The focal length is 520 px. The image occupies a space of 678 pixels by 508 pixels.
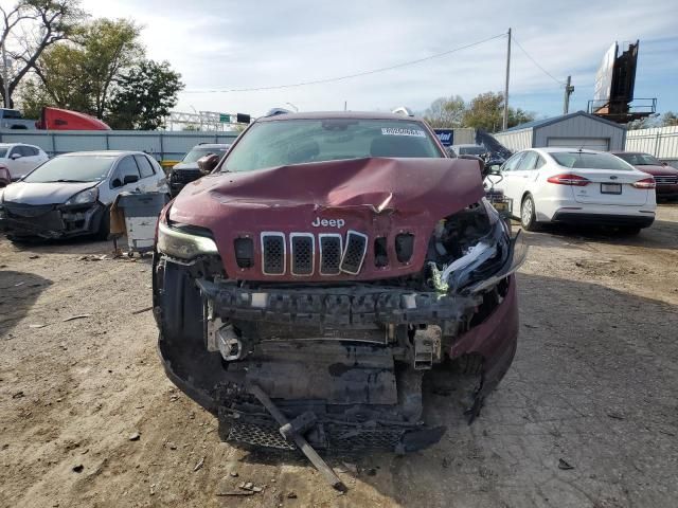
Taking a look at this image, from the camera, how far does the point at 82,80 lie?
38.3m

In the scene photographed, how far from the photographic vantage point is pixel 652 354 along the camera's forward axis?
3.89m

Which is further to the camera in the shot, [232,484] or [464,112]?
[464,112]

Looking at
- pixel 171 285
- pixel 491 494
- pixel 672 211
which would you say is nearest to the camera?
pixel 491 494

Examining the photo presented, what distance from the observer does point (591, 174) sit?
849 cm

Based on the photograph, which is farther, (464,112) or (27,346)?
(464,112)

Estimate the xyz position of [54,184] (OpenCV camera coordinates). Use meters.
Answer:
(-4.74, -1.16, 8.59)

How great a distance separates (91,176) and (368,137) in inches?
265

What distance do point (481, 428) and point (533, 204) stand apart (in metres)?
7.24

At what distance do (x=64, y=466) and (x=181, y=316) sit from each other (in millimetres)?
897

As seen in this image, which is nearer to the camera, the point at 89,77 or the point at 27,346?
the point at 27,346

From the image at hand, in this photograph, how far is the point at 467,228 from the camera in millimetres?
2902

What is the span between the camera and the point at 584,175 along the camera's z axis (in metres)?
8.49

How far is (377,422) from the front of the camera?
2.46m

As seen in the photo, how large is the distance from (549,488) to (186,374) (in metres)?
1.82

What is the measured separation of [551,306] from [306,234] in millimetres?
3626

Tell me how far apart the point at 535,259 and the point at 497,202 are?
164 cm

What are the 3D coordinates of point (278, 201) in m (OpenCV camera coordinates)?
(-0.30, -0.26, 2.52)

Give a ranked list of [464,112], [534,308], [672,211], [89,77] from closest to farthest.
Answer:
[534,308], [672,211], [89,77], [464,112]

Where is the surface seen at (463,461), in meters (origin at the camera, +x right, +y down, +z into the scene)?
(0.61, 1.02, 2.53)

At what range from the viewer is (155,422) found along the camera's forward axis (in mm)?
2896

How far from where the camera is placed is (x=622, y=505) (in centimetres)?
220

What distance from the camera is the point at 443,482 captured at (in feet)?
7.79
